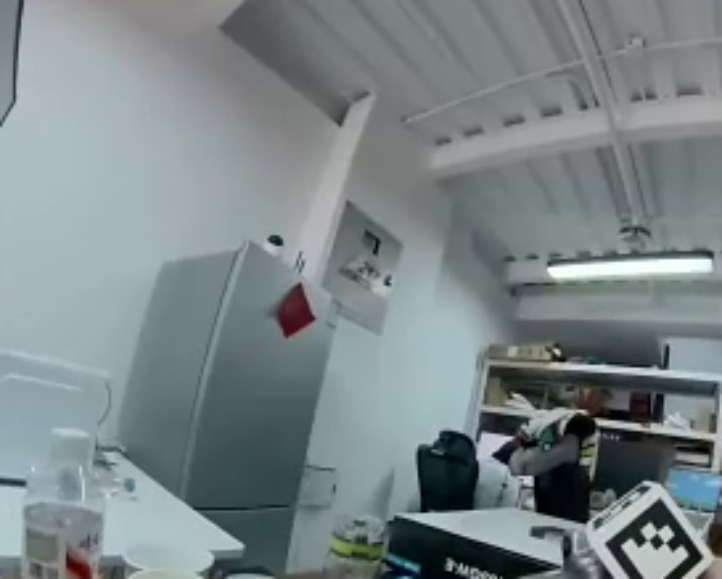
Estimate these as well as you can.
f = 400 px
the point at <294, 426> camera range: 1.4 m.
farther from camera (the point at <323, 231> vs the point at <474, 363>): The point at <474, 363>.
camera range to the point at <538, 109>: 2.4 m.
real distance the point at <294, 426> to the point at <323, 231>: 1.1 m.
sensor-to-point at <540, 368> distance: 3.1 m.
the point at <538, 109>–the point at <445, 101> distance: 0.6 m.
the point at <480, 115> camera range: 2.6 m.
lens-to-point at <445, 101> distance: 2.6 m.
